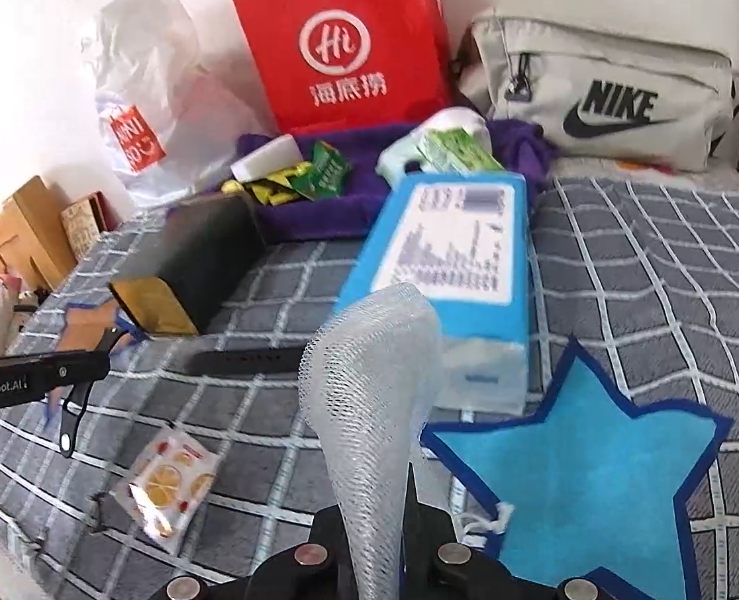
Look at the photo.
> Please determine whether point [502, 346] is closer to the camera than point [302, 121]. Reply YES or NO.
YES
> Please tell me the depth of point [122, 124] as seen from the camera. In cm, please. Just the number.
44.9
> Determine whether point [366, 555] or point [574, 104] is closer to the camera.
point [366, 555]
> how far is it point [122, 124] to point [502, 346]
In cm, please. Just the number.
55.5
